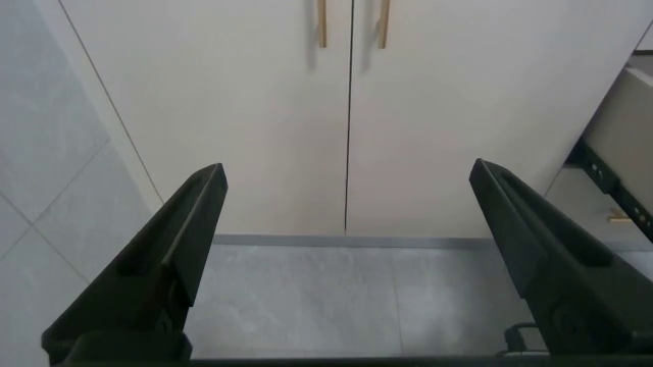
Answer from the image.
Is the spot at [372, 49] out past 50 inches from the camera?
no

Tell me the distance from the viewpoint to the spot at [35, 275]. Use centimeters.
Its depth is about 48.2 centimeters.

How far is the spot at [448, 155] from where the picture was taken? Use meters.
The camera is 0.622 meters from the spot at [448, 155].

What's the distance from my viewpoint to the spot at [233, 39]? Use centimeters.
Its depth is about 48.6 centimeters.

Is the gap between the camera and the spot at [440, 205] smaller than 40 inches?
yes

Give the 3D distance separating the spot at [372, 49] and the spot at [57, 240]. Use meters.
Estimated: 0.570 meters.

